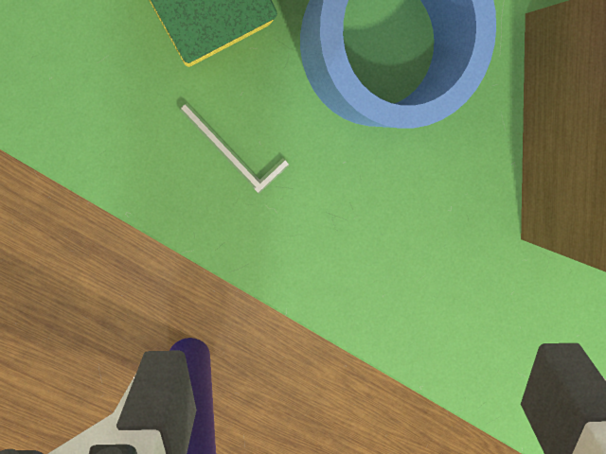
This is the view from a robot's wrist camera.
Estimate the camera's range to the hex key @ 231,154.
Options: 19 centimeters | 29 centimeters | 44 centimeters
29 centimeters
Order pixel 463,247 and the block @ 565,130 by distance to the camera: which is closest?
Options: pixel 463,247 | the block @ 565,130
the block @ 565,130
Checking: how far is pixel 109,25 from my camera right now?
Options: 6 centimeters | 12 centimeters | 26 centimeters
26 centimeters
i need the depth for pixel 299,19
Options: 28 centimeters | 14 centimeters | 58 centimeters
28 centimeters
